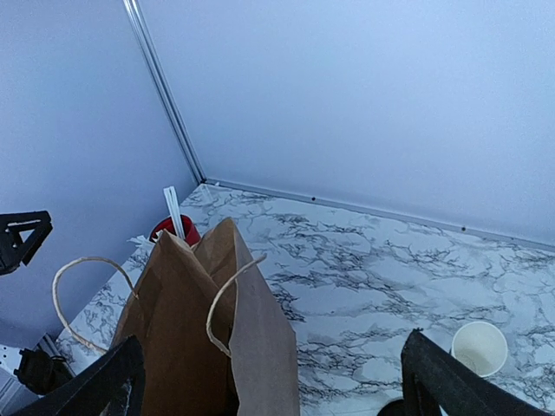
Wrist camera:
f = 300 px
How far off is the spot at [282, 228] from whoever took this picture in cm? 75.2 centimetres.
closer to camera: the spot at [429, 201] or the spot at [215, 89]? The spot at [429, 201].
Given the spot at [431, 315] and the spot at [360, 164], return the one farther from the camera. The spot at [360, 164].
Which is nearer in depth, the spot at [483, 22] or the spot at [485, 115]? The spot at [483, 22].
